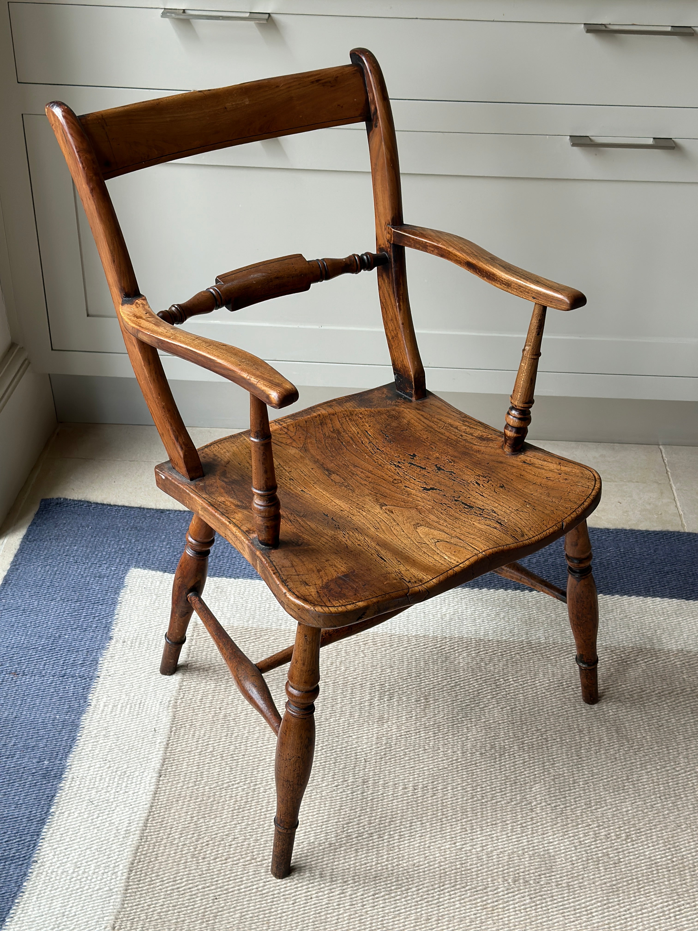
Looking at the picture, what's the actual width of the chair leg foot at pixel [296, 745]?
=> Approximately 0.05 m.
How far from the chair leg foot at pixel [296, 745] is the chair back rest at pixel [218, 130]?
=> 0.83 m or so.
Edge to edge, how wide is the chair back rest at pixel [218, 130]?
=> About 0.43 m.
